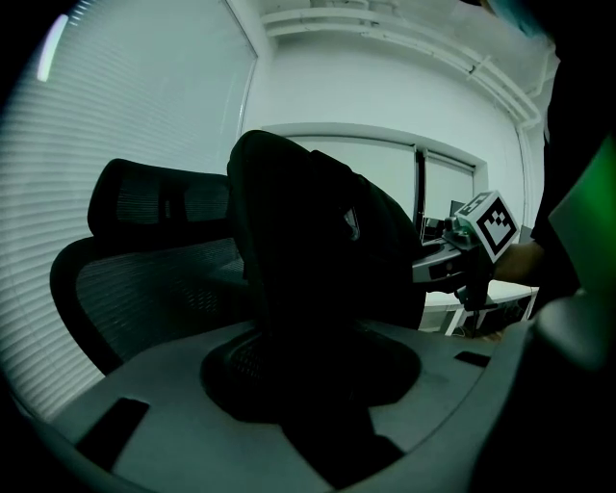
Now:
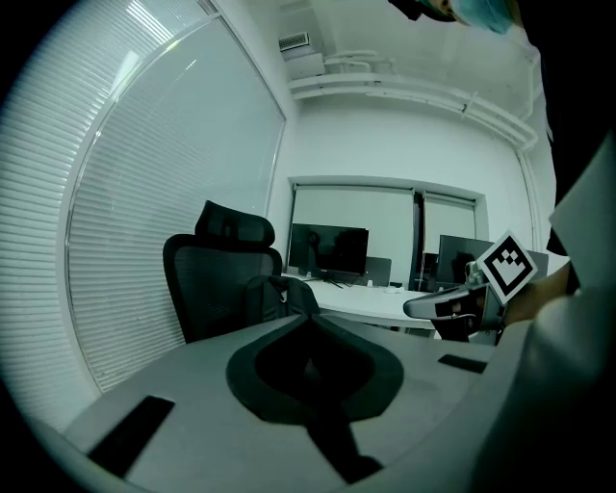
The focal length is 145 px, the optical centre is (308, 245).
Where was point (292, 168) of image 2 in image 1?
[265, 116]
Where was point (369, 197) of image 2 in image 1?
[364, 152]
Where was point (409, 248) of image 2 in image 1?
[409, 212]
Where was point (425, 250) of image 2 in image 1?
[426, 214]
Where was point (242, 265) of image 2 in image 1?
[202, 264]
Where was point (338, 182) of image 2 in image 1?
[326, 132]
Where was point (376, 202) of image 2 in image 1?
[374, 158]
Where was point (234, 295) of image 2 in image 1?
[201, 317]
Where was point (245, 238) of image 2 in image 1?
[201, 216]
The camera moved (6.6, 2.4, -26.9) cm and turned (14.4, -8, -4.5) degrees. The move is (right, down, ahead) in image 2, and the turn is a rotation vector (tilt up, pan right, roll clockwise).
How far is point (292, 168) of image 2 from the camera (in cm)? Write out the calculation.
In image 1: (265, 116)
Lens distortion: too large to triangulate
Depth by eye ~ 155.6 cm
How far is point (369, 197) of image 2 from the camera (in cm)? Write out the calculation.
In image 1: (364, 152)
Lens distortion: too large to triangulate
Depth by eye ~ 148.9 cm
